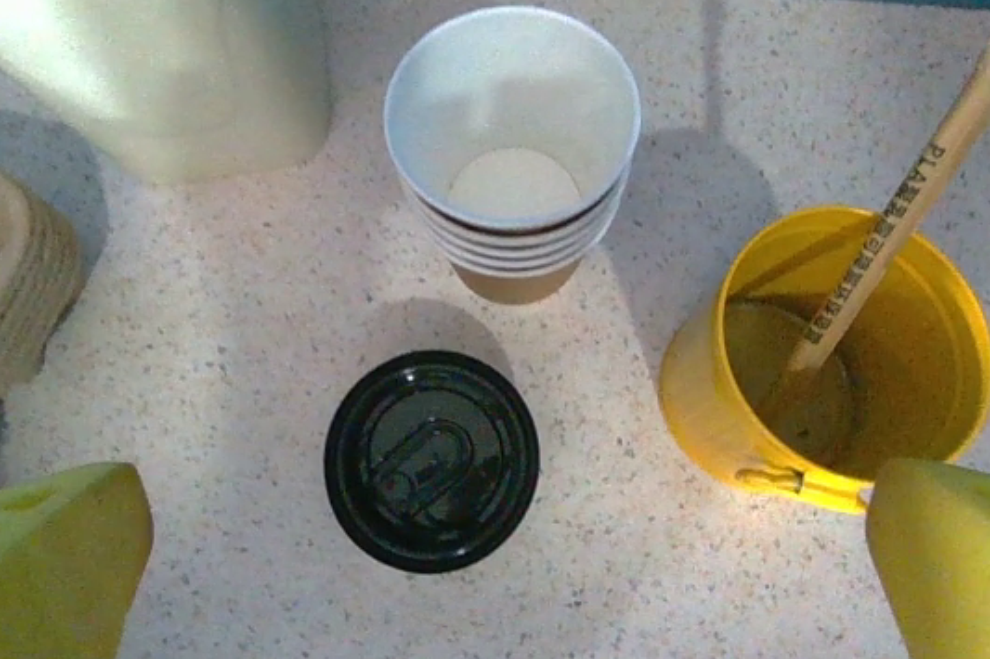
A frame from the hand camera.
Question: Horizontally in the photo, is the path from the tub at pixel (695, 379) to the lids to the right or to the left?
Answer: Left

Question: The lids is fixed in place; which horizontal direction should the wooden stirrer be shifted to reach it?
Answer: Left

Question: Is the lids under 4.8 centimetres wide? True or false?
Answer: False

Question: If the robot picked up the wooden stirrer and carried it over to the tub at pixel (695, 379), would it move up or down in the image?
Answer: Down

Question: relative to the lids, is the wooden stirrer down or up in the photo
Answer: Up

